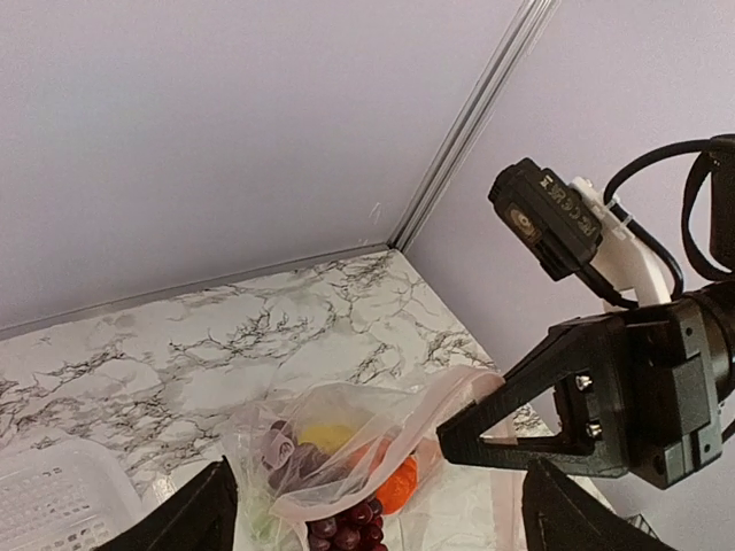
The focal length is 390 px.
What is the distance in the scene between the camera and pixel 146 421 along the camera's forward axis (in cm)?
35.2

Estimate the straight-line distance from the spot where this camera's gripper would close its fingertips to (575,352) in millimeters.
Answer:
89

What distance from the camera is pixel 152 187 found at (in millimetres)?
375

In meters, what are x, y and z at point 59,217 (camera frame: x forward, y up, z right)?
(0.313, 0.069, -0.335)

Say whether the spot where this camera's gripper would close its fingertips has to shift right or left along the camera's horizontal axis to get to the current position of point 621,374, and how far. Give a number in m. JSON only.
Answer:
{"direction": "right", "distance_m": 0.094}

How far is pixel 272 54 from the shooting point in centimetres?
34.7

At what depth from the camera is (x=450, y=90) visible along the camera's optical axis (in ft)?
1.806

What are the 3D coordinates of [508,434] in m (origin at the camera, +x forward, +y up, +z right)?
(0.147, -0.063, 0.055)

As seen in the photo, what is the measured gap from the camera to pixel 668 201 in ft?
1.380

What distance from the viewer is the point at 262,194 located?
1.615ft

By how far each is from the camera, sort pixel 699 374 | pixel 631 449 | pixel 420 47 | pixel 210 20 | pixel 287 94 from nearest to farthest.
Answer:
pixel 699 374
pixel 631 449
pixel 210 20
pixel 287 94
pixel 420 47

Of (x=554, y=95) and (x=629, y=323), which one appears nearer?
(x=629, y=323)

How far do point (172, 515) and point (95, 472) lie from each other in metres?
0.264

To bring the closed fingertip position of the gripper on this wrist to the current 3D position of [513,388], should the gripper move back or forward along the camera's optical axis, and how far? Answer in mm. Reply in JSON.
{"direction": "forward", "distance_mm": 49}

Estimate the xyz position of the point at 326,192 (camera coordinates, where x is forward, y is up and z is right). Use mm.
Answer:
(569, 136, -72)

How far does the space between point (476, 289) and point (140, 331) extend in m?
0.554

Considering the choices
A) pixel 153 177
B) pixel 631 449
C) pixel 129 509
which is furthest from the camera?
pixel 153 177

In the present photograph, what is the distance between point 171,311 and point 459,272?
1.641 ft

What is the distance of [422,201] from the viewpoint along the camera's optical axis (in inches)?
28.39

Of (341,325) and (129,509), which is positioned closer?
(129,509)

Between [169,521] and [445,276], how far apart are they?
71.0cm

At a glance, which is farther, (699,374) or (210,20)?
(210,20)

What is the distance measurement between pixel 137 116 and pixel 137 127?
1.2cm

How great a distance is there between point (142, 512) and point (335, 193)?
0.491m

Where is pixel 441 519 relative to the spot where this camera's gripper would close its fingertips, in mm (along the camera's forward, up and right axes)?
(313, -233, 80)

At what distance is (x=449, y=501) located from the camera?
1.406 feet

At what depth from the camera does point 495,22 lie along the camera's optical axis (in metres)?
0.481
